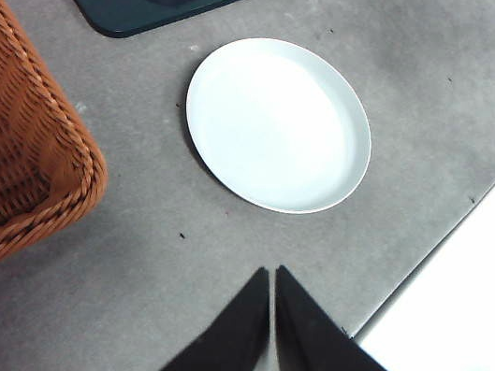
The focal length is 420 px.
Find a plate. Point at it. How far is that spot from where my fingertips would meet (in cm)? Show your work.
Where the fingertips would meet: pixel (276, 279), depth ≈ 12.3 cm
Plate: pixel (277, 123), depth ≈ 41.9 cm
Forward = object depth - fingertip depth = 41.9 - 12.3 = 29.6 cm
Right of the fingertips ≈ 0.4 cm
Down from the fingertips ≈ -8.2 cm
Distance = √(forward² + right² + down²) = √(29.6² + 0.4² + (-8.2)²) = 30.7 cm
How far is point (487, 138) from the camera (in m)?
0.525
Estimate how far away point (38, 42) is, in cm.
36.6
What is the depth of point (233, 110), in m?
0.406
